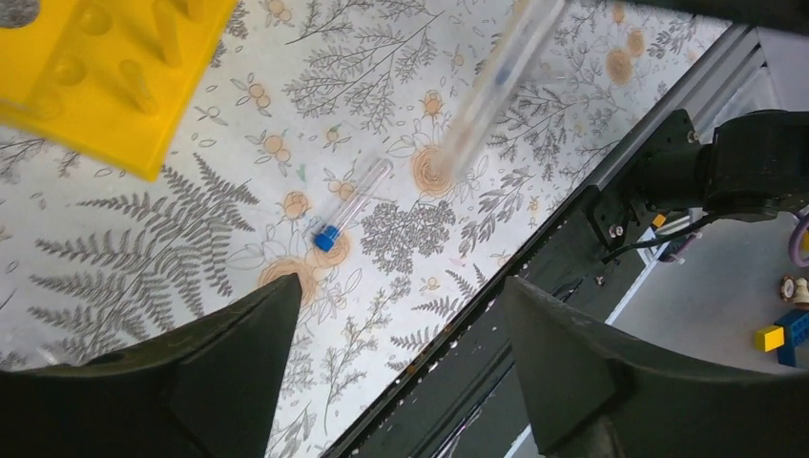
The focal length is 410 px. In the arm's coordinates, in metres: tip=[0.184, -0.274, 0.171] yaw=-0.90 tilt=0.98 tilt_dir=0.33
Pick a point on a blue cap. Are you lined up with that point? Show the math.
Blue cap: at (327, 238)
Where the gripper would land, going straight down: (302, 263)
Error right in the picture ≈ 0.015 m
Error up in the picture ≈ 0.019 m
Picture right, in the arm's axes = (cos(yaw), sin(yaw)) = (cos(-0.90), sin(-0.90)) = (0.622, -0.783)
Picture up, in the arm's axes = (-sin(yaw), cos(yaw)) = (0.783, 0.622)
Move = error right × picture right + error up × picture up = 0.015 × (0.622, -0.783) + 0.019 × (0.783, 0.622) = (0.024, 0.000) m
Target = tip + move = (0.184, -0.274) + (0.024, 0.000) = (0.208, -0.274) m
Distance to move = √(0.024² + 0.000²) = 0.024 m
Lined up (within 0.02 m)? 0.024 ≥ 0.02, so no
